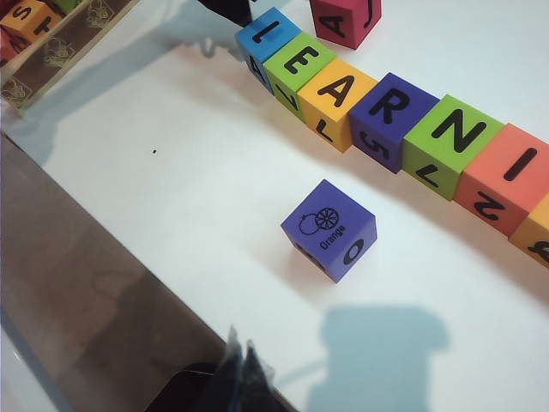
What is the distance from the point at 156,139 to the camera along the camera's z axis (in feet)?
1.442

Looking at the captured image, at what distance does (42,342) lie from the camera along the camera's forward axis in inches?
49.76

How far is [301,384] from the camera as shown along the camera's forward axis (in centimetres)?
30.4

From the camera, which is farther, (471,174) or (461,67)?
(461,67)

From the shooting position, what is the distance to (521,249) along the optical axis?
11.69 inches

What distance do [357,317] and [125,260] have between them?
1140 millimetres

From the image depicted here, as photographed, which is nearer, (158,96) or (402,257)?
(402,257)

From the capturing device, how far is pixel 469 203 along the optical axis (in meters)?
0.311

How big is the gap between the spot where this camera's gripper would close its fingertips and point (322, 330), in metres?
0.232

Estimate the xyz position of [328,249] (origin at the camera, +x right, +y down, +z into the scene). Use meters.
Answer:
(0.037, 0.033, 0.286)

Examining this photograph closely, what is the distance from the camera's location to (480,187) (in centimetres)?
28.1

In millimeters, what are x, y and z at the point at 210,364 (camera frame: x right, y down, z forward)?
(-191, 444, 1089)

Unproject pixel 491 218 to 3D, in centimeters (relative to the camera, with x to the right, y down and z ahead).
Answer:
(16.3, 1.1, 30.2)

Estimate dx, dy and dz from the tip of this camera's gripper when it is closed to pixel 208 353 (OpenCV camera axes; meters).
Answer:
(-0.190, 0.382, 1.009)

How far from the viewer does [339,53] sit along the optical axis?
420 mm

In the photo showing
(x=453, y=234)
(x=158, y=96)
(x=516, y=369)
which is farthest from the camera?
(x=158, y=96)

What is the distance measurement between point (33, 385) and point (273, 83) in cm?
36.0

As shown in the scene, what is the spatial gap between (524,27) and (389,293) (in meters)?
0.290

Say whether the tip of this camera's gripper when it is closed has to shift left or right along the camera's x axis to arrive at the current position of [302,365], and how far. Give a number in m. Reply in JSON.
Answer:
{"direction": "right", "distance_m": 0.027}

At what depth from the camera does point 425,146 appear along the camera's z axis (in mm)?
298

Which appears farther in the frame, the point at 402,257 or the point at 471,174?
the point at 402,257

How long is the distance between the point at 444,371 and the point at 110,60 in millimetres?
514

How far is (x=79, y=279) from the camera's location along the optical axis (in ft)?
4.318

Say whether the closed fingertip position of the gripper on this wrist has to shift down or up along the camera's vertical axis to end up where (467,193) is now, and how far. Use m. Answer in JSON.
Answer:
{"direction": "up", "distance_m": 0.046}

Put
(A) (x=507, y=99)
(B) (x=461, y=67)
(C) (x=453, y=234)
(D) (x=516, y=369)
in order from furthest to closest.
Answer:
(B) (x=461, y=67)
(A) (x=507, y=99)
(C) (x=453, y=234)
(D) (x=516, y=369)

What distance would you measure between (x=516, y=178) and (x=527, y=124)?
95 millimetres

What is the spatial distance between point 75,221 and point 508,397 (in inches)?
57.30
